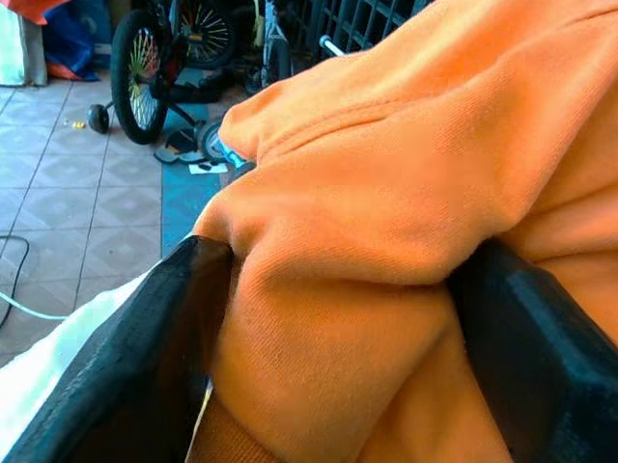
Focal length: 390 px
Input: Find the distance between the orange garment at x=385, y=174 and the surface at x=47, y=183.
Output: 134.4 cm.
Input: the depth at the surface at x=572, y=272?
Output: 8.7 cm.
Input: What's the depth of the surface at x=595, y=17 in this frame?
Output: 8.0 cm.
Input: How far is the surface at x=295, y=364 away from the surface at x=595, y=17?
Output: 9.0 cm.
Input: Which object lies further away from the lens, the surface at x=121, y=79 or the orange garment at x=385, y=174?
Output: The surface at x=121, y=79.
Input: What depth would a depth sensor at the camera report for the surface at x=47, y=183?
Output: 116.0 cm.
